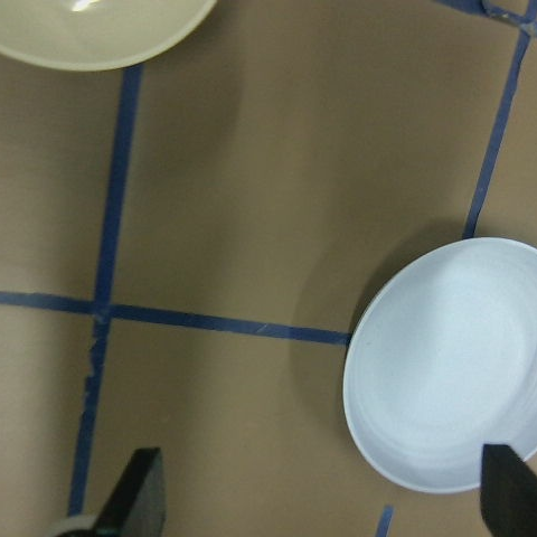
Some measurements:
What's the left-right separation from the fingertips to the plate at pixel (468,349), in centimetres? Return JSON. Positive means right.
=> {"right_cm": 13.5}
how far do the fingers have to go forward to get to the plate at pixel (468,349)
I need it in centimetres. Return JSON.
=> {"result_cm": 24.8}
